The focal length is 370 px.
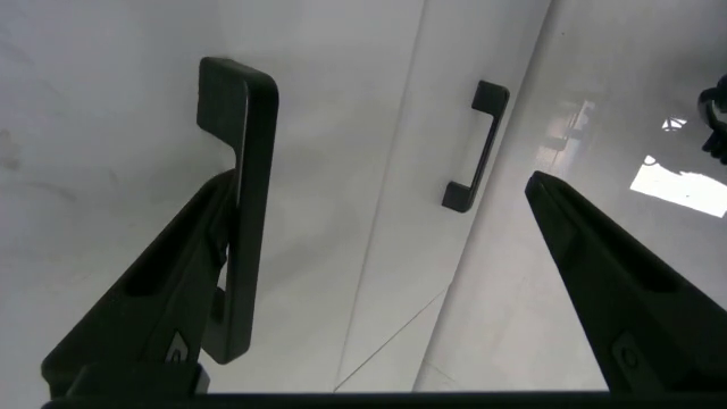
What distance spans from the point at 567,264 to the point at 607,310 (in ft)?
0.062

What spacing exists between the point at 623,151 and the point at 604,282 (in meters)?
0.348

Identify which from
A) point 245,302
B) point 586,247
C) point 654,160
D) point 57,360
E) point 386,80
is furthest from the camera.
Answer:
point 654,160

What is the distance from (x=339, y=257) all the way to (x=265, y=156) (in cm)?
12.1

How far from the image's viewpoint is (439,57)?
22.0 cm

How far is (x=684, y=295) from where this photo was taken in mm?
78

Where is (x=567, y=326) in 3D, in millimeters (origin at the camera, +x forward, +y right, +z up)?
(430, 237, -130)

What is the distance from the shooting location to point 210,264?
100 millimetres

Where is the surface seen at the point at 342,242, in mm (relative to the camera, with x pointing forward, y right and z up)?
(214, -11, -16)

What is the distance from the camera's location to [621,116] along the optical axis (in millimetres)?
358

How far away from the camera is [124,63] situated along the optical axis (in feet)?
0.296

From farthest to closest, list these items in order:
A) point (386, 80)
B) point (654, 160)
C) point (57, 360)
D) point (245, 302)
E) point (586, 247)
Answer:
point (654, 160)
point (386, 80)
point (245, 302)
point (586, 247)
point (57, 360)

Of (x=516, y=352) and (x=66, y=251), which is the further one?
(x=516, y=352)

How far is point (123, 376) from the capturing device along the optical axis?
0.062 metres

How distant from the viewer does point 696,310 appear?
74mm

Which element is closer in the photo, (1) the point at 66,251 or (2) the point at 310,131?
(1) the point at 66,251

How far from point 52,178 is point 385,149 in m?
0.154

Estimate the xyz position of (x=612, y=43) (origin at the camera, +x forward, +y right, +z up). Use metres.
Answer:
(0.350, 0.238, 0.163)

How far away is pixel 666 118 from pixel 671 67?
0.147ft

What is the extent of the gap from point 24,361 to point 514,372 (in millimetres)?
502

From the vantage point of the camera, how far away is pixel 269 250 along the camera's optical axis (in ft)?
0.541

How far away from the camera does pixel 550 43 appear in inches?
14.89

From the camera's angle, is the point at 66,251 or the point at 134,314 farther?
the point at 66,251
